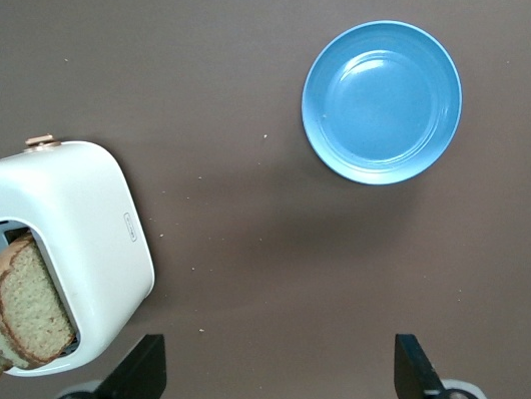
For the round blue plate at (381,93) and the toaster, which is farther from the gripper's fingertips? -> The round blue plate
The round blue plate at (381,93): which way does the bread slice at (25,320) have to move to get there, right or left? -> Right
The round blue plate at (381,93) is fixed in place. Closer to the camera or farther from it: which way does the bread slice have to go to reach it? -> Farther
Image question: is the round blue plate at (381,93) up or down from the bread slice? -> Up
